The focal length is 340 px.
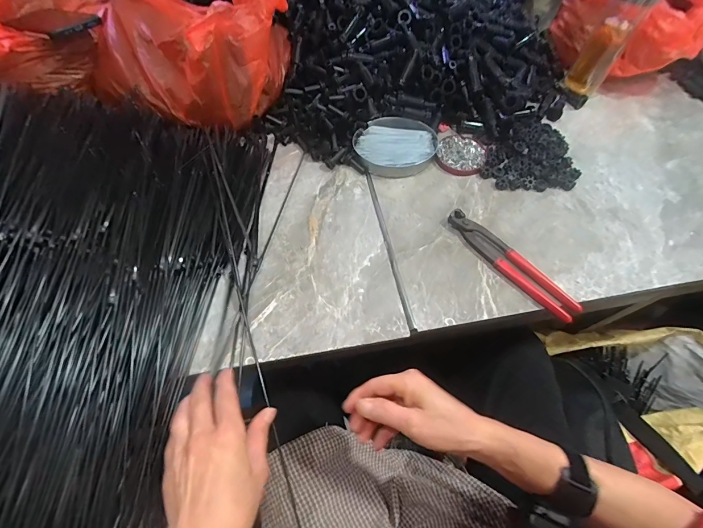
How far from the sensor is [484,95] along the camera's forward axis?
1.848ft

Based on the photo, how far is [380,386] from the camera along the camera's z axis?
0.363 metres

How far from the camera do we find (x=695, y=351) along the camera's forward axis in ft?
1.982

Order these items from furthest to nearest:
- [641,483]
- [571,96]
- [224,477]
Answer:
[571,96] > [641,483] > [224,477]

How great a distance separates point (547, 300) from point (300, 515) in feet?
1.377

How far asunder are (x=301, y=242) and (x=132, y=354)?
23.3 centimetres

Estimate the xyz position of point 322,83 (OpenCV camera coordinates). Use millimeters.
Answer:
(-48, -299, 564)

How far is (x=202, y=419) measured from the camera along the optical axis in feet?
1.002

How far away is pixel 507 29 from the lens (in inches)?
25.01

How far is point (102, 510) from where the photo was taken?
0.306 metres

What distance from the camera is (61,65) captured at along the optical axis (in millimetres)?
510

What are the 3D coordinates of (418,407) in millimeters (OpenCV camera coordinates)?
(66, 142, 336)

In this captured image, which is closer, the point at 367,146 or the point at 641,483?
the point at 641,483

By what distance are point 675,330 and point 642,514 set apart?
465mm

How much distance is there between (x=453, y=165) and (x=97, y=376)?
0.542 metres

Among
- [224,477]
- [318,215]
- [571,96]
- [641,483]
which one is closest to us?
[224,477]

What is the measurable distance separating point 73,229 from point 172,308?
0.144 meters

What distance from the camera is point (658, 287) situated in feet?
1.467

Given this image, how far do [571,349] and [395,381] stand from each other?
1.528 ft

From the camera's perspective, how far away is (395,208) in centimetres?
50.7

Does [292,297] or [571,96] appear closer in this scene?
[292,297]

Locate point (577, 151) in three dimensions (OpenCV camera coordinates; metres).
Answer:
(0.368, -0.184, 0.555)

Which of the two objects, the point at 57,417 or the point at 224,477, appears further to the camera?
the point at 57,417
